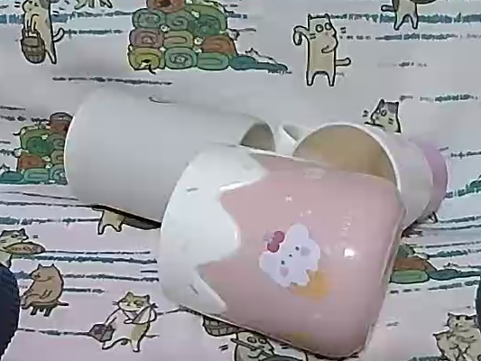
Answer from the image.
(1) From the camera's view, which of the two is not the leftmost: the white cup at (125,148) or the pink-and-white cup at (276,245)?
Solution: the pink-and-white cup
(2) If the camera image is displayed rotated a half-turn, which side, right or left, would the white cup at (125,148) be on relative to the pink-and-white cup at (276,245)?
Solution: right
